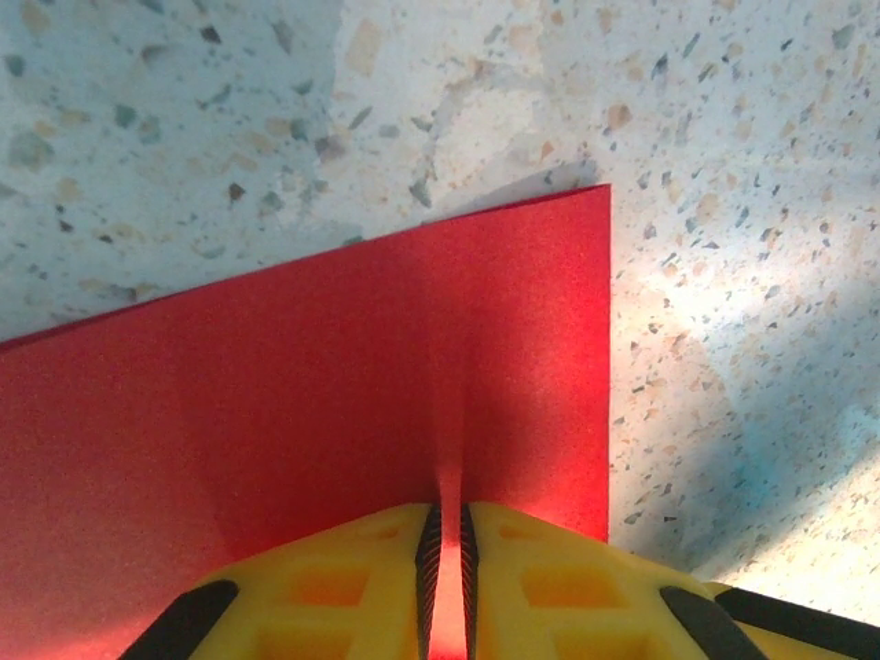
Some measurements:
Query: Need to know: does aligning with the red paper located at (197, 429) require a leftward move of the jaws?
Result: yes
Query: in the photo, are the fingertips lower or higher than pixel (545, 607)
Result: higher
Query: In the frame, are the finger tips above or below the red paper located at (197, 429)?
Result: below
